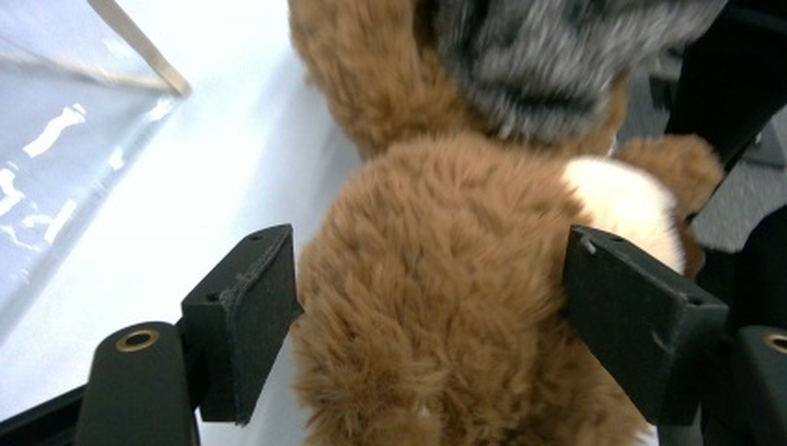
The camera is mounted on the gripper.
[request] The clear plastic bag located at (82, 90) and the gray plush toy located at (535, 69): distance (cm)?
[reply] 29.8cm
